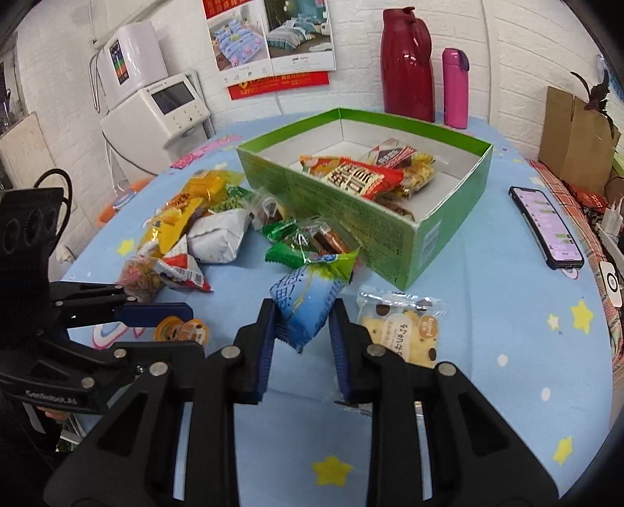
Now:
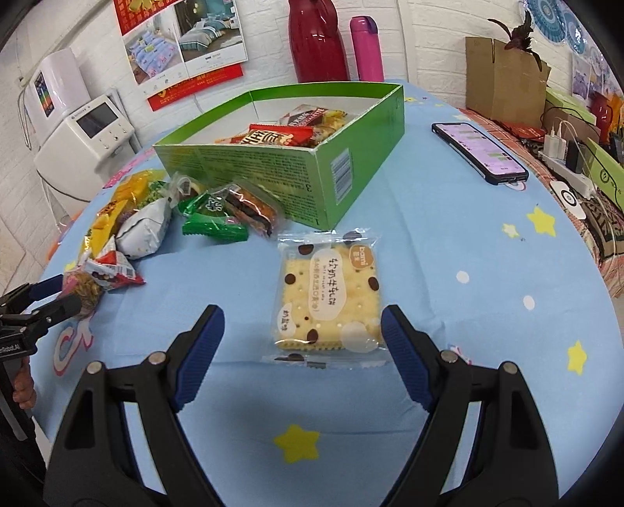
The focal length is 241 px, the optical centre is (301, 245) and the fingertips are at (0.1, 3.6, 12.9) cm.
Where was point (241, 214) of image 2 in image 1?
[326, 254]
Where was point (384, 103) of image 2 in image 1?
[477, 170]
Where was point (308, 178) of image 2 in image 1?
[402, 245]
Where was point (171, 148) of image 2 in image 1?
[257, 159]
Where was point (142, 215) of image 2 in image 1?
[220, 222]
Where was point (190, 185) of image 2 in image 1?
[275, 206]
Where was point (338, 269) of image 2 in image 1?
[407, 335]
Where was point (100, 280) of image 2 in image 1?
[166, 280]
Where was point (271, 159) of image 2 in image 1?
[370, 216]
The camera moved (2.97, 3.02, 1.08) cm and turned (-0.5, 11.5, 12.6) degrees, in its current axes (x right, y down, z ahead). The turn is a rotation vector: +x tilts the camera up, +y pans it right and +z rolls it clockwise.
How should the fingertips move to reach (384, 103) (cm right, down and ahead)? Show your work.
Same point in image 1: (477, 170)
Lens distortion: significant, but it mostly cancels in the depth
Corrected for the turn = (477, 170) rotated by (0.5, -11.5, -12.6) degrees = (395, 148)
Shift in y = 148 − 103 = 45 px
Pixels from centre = 148 − 245 = -97 px
Depth = (focal length × move down − pixels from centre × move ahead) / shift = (241 × 3.02 − (-97) × 1.08) / 45 = (727.82 − (-104.76)) / 45 = 832.58 / 45 = 18.5 cm
Right of the camera ≈ 7.7 cm
Down from the camera ≈ -13.2 cm
From the fingertips = (right, down, depth) − fingertips = (7.7, -13.2, 18.5) − (0.1, 3.6, 12.9) = (7.6, -16.8, 5.6) cm
Between the fingers? no
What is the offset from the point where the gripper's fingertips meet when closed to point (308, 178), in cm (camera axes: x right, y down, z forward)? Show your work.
Same point in image 1: (402, 245)
Lens distortion: small
Corrected for the turn = (402, 245) rotated by (0.5, -11.5, -12.6) degrees = (347, 227)
Shift in y = 227 − 178 = 49 px
Pixels from centre = 227 − 245 = -18 px
Depth = (focal length × move down − pixels from centre × move ahead) / shift = (241 × 3.02 − (-18) × 1.08) / 49 = (727.82 − (-19.44)) / 49 = 747.26 / 49 = 15.3 cm
Right of the camera ≈ 0.5 cm
Down from the camera ≈ -4.4 cm
From the fingertips = (right, down, depth) − fingertips = (0.5, -4.4, 15.3) − (0.1, 3.6, 12.9) = (0.4, -8.0, 2.4) cm
Between the fingers? no
